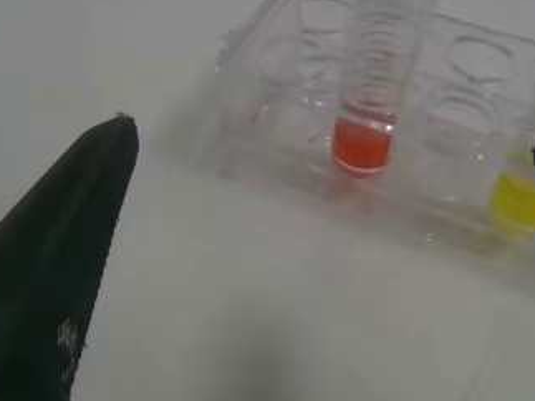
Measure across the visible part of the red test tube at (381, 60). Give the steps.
True span ~ 2.7 cm
Opposite edges: (347, 50), (412, 69)
Apparent span = sqrt((412 - 347)**2 + (69 - 50)**2) = 68 px
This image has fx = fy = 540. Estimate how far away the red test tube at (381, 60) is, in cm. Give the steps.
Depth = focal length * true span / apparent span = 540 * 2.7 / 68 = 21.4 cm
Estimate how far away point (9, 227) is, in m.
0.086
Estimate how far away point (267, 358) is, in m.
0.217
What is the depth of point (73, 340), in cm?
8.8
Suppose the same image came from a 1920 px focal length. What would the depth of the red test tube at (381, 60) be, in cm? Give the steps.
Depth = focal length * true span / apparent span = 1920 * 2.7 / 68 = 76.2 cm
